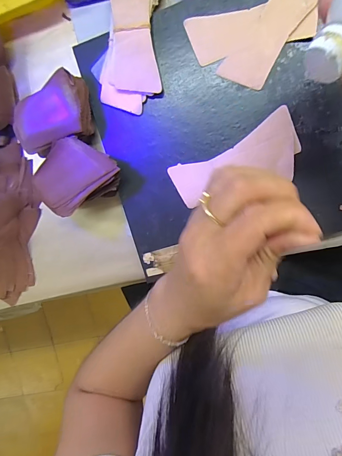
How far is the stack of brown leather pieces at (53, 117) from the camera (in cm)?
36.0
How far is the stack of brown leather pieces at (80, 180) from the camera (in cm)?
37.2
